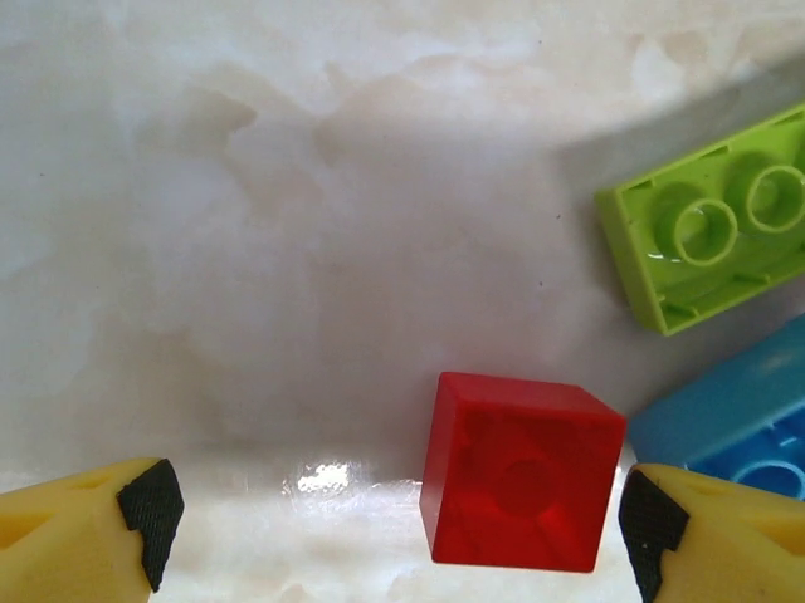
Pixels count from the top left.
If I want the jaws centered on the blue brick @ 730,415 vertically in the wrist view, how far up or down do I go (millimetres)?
up by 12 millimetres
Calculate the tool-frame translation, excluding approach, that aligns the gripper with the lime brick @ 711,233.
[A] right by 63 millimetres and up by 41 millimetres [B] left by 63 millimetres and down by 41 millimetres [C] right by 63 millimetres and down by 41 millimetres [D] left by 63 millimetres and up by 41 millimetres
[A] right by 63 millimetres and up by 41 millimetres
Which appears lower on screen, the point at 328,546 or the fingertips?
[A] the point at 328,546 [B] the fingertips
[A] the point at 328,546
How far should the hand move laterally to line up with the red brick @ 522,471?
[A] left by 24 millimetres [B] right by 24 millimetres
[B] right by 24 millimetres
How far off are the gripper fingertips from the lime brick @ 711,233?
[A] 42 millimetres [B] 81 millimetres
[B] 81 millimetres
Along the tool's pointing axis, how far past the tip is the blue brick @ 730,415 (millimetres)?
6 millimetres
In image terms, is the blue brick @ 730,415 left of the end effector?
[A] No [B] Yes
[A] No
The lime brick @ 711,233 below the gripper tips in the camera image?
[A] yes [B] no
[B] no
